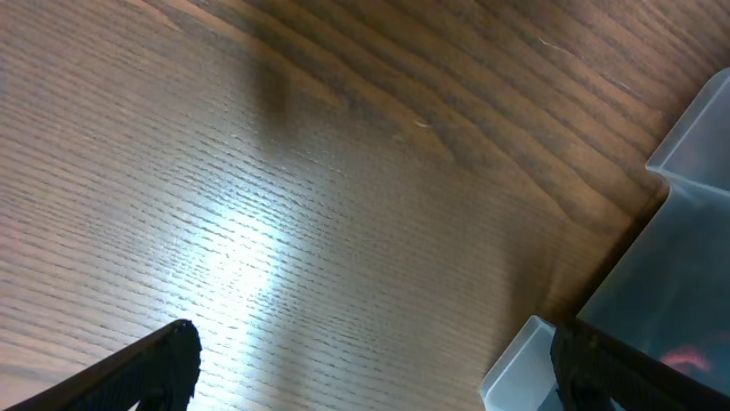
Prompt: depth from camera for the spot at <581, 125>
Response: About 19.1 cm

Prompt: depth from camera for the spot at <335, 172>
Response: About 17.9 cm

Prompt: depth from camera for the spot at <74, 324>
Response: About 18.2 cm

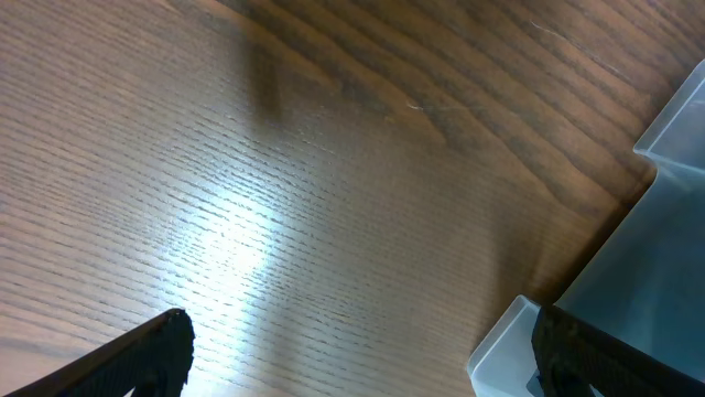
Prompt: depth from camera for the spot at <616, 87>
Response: About 18.7 cm

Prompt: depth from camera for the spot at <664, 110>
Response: About 19.5 cm

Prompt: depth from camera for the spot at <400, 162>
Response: About 18.3 cm

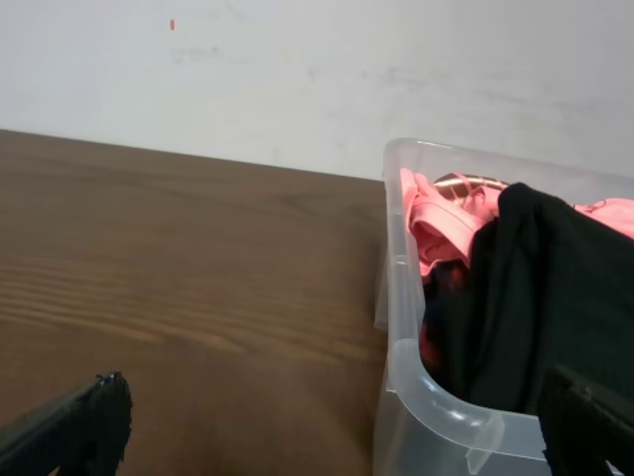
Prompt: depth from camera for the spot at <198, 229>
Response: About 44.9 cm

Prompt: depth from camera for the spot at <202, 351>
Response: About 31.0 cm

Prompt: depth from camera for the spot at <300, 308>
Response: About 36.3 cm

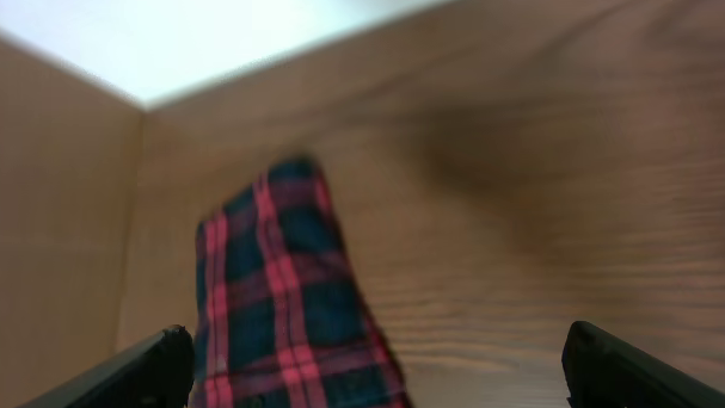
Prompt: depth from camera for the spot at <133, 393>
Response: About 7.4 cm

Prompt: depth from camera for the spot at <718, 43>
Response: About 28.6 cm

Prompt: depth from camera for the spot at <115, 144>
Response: About 52.0 cm

